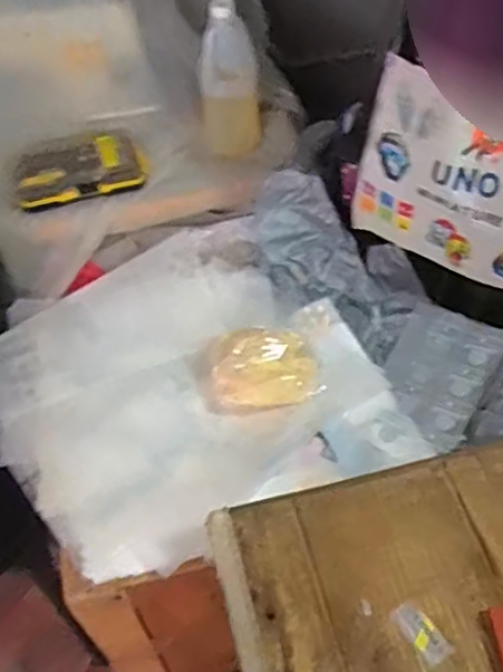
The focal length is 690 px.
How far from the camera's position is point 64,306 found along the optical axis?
3.447ft

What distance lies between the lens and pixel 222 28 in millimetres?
987

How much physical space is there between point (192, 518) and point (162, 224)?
0.506 m

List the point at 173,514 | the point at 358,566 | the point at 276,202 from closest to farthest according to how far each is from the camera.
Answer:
the point at 358,566
the point at 173,514
the point at 276,202

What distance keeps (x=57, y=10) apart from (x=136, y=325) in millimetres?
475

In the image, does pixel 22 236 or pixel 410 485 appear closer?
pixel 410 485

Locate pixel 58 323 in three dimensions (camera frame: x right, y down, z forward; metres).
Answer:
(-0.288, -0.018, 1.034)

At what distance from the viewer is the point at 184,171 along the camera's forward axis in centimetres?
109.9

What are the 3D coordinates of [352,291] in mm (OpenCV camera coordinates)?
(155, -66, 1053)

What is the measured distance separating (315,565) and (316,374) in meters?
0.291

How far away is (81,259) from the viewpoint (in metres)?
1.088

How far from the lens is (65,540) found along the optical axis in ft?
2.807

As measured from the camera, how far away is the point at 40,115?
107.5 centimetres

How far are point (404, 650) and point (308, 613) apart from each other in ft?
0.344

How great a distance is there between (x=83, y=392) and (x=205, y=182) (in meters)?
0.401

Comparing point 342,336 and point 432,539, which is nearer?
point 432,539

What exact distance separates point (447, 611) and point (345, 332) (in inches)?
17.26

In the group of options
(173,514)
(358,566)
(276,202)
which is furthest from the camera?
(276,202)

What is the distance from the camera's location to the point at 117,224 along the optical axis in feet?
3.602

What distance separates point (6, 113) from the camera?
1055 millimetres

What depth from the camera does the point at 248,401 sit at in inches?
36.84

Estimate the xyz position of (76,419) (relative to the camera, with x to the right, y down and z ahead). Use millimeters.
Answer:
(-242, 115, 950)

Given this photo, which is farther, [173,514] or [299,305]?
[299,305]
